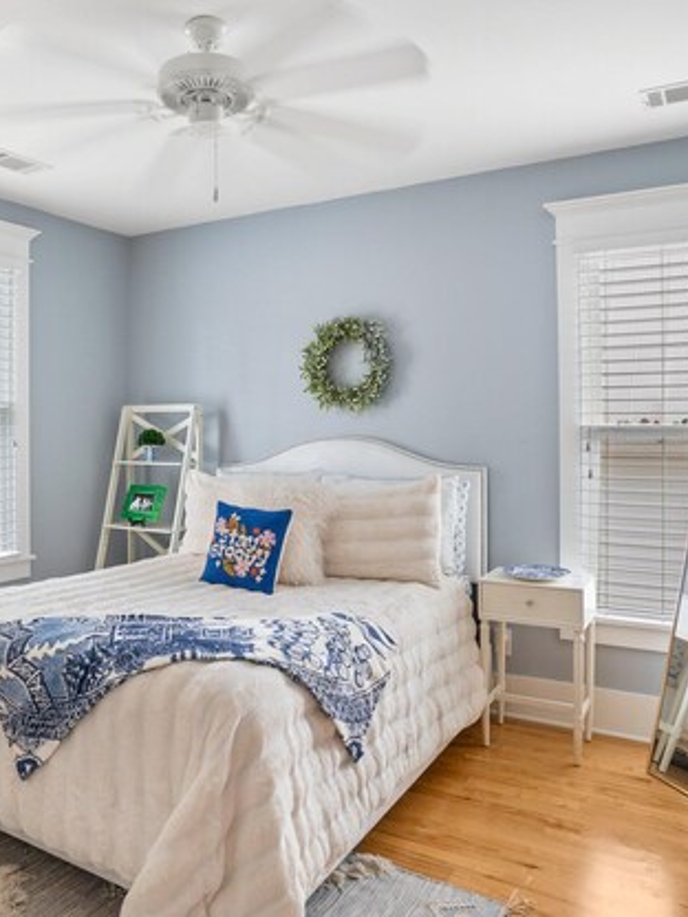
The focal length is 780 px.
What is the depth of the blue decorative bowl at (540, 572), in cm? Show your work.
Opposite edges: (503, 571), (570, 571)
Actual span ≈ 29.2 cm
Span in pixels = 570 − 503 = 67 px
Distance from the camera = focal length × actual span / span in pixels = 780 × 29.2 / 67 = 339.9 cm
